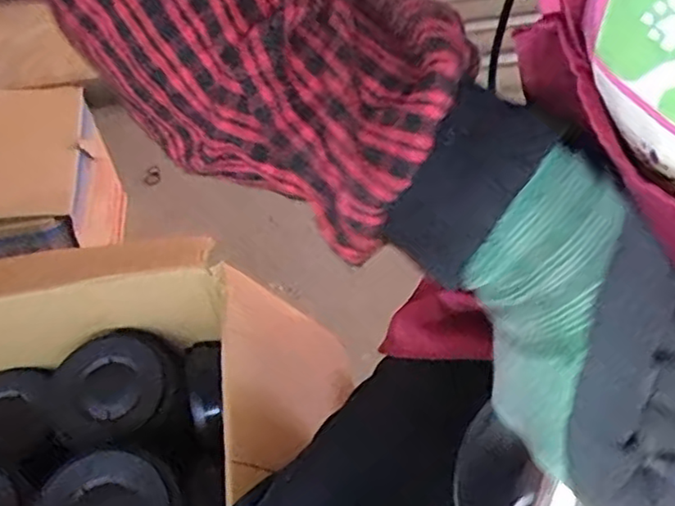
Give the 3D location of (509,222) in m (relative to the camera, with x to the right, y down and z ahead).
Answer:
(0.052, -0.009, 0.197)

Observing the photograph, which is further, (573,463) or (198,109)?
(198,109)

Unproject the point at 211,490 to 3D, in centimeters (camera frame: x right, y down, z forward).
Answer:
(-12.8, 24.1, 66.1)

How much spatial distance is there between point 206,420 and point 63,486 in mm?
165

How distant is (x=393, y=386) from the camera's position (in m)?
0.432

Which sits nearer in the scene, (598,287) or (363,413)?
(598,287)

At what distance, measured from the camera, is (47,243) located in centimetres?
129.0

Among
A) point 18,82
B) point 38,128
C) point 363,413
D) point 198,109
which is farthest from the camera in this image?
point 18,82

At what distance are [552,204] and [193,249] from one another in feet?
2.432

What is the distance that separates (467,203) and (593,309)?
49 mm

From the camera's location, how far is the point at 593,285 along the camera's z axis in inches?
7.69

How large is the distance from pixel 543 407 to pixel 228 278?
480 millimetres

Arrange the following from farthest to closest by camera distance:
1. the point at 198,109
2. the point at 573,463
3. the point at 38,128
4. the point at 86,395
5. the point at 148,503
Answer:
the point at 38,128, the point at 86,395, the point at 148,503, the point at 198,109, the point at 573,463

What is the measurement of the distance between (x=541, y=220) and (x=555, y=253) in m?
0.011

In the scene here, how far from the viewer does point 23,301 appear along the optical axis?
662mm

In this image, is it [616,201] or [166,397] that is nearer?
[616,201]

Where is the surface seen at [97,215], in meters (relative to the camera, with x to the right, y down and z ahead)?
(-0.546, -0.085, 1.476)

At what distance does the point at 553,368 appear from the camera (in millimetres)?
202

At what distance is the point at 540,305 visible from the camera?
20.0 centimetres

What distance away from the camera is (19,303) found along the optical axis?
663mm

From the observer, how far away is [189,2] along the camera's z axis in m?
0.211

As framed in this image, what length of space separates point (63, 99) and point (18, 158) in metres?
0.217

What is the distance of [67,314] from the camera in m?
0.681
